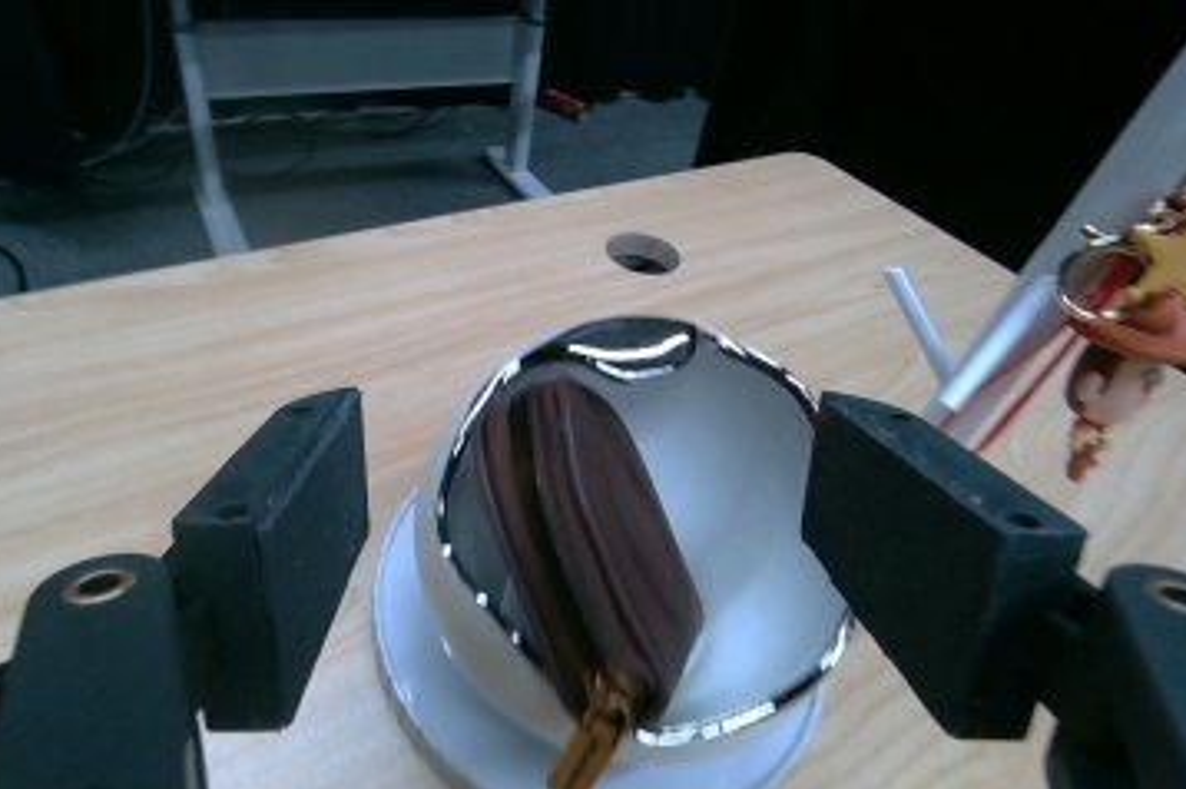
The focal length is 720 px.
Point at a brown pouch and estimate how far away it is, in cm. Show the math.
Pixel: (607, 591)
Edges: (554, 383), (632, 726)
Size in pixels = sqrt((632 - 554)^2 + (726 - 383)^2) = 352 px
Actual size ≈ 7.6 cm
Depth = focal length * actual size / size in pixels = 720 * 7.6 / 352 = 15.5 cm
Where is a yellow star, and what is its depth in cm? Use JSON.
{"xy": [1181, 253], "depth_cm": 19.8}
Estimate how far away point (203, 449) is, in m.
0.314
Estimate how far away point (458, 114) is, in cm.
218.8
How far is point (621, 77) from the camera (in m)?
2.364
